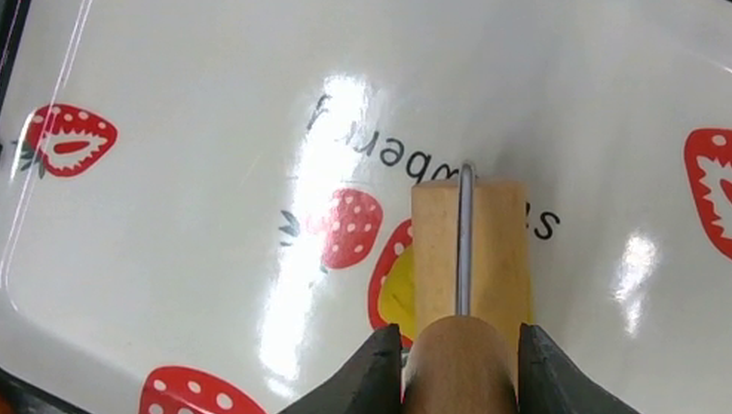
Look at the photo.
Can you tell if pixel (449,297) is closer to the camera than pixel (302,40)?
Yes.
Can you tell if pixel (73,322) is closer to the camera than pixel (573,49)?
No.
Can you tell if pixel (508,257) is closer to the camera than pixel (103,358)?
Yes.
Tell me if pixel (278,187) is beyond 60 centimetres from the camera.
No.
